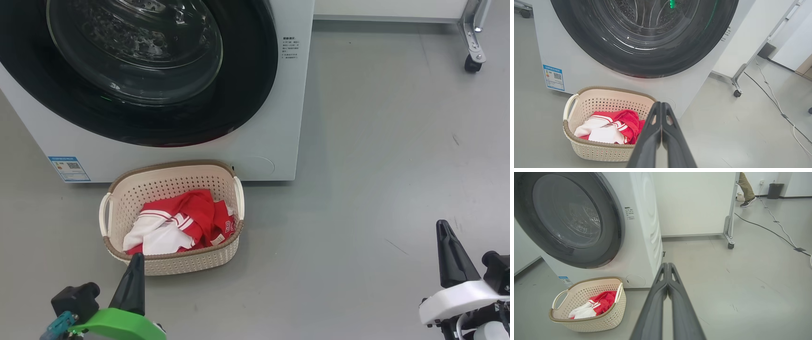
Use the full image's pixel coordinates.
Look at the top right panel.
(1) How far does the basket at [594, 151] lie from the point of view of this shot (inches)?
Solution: It's 14.9in away.
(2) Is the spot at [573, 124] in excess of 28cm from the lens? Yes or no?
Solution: Yes.
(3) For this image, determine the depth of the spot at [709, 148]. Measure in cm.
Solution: I'd say 68.6cm.
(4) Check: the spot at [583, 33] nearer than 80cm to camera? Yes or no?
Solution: Yes.
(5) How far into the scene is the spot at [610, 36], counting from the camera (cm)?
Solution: The spot at [610, 36] sits about 42.6cm away.
